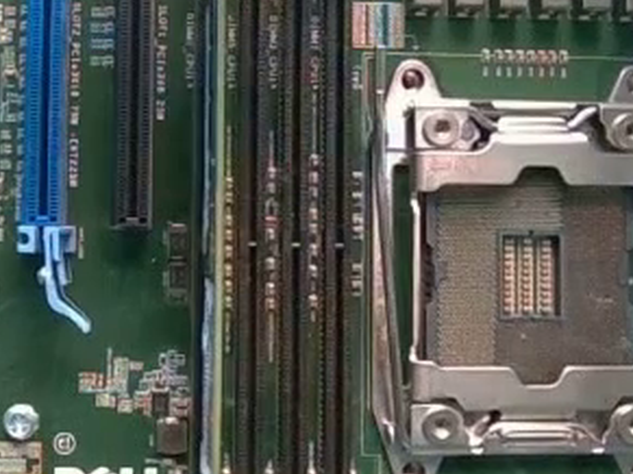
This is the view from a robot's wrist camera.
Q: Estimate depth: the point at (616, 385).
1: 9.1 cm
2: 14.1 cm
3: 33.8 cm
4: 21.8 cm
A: 4
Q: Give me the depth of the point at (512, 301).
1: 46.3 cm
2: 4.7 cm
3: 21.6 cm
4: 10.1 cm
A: 3
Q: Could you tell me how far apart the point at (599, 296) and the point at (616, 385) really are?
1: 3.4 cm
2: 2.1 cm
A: 2
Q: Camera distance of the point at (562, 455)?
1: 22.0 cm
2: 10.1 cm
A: 1
